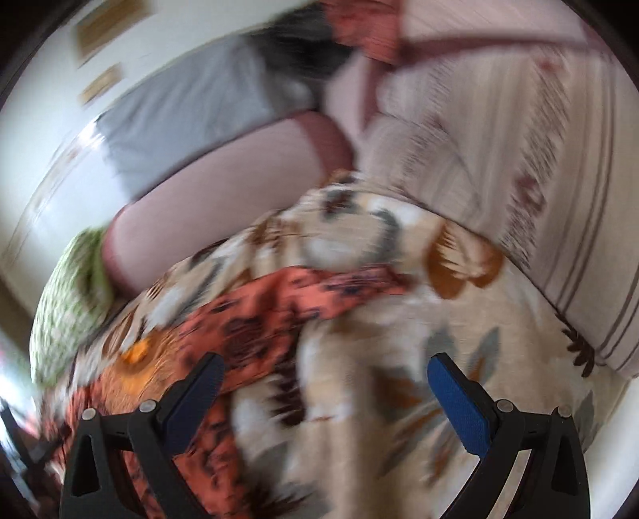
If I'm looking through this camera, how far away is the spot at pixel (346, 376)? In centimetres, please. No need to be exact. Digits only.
21
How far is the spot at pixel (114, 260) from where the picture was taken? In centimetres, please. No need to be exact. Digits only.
51
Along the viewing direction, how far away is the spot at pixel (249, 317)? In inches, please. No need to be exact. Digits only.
12
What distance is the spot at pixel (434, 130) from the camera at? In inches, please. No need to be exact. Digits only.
15
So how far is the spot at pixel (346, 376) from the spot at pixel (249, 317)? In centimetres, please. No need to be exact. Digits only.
16
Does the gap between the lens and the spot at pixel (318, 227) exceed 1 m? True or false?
False.
